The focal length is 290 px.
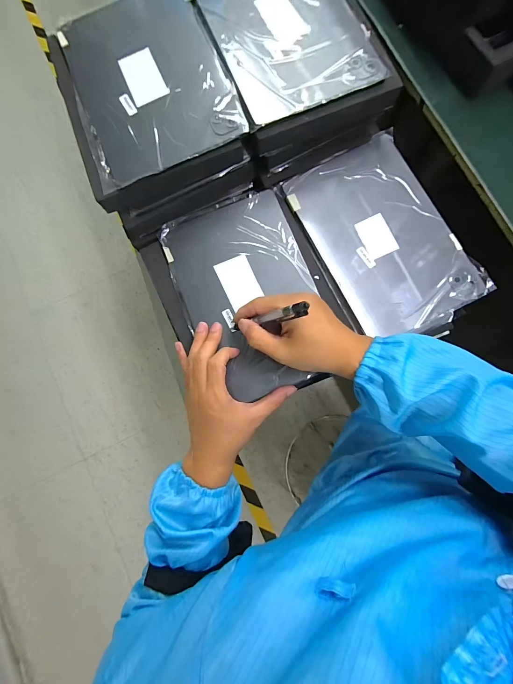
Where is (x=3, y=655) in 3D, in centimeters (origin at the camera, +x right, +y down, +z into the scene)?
(-78.8, 97.7, 90.1)

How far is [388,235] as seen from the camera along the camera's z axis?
0.379m

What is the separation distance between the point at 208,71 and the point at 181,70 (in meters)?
0.033

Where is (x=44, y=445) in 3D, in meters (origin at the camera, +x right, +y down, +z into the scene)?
(-0.745, 0.362, 1.016)

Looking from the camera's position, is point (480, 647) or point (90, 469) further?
point (90, 469)

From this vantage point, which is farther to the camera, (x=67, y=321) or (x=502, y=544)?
(x=67, y=321)

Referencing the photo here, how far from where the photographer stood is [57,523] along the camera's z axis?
0.964 meters

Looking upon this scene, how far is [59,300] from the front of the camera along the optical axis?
1.119 meters

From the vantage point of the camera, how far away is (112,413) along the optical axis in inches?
40.13

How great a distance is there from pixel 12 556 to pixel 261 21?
57.86 inches

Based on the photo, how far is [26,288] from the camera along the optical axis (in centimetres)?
111.9

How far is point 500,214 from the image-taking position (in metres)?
0.365

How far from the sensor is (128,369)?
103.5 centimetres

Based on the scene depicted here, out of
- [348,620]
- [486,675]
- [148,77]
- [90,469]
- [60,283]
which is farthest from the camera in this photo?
[60,283]

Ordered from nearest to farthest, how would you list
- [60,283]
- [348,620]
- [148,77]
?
[348,620] → [148,77] → [60,283]

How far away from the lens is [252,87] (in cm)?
34.0

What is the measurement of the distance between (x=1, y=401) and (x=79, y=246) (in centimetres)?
62.7

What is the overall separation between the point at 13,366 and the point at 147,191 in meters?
1.084

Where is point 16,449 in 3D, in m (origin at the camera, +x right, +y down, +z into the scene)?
(-0.838, 0.376, 1.008)

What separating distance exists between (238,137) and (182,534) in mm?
452

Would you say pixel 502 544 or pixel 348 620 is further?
pixel 502 544

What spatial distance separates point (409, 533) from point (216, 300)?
32.5 centimetres

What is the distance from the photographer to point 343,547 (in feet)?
0.837
